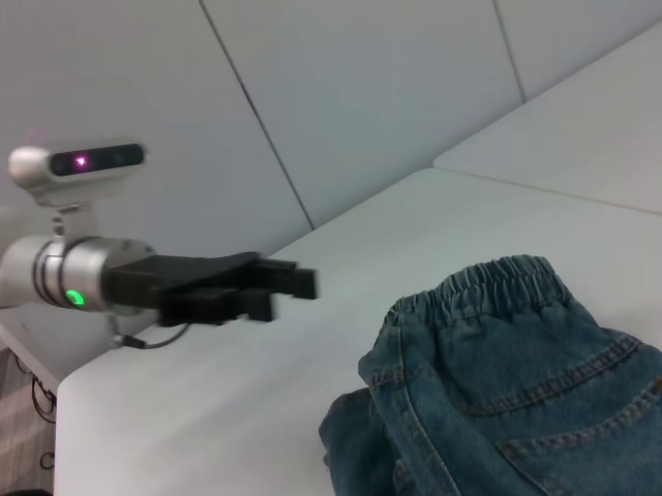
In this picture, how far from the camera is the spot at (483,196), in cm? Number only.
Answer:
75.5
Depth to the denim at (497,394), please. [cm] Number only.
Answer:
39.6
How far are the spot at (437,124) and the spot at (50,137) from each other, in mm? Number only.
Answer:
532
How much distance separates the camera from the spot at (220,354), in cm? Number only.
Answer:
68.9
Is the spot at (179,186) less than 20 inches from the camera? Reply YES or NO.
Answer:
NO
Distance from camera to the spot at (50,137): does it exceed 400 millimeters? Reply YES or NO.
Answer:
YES
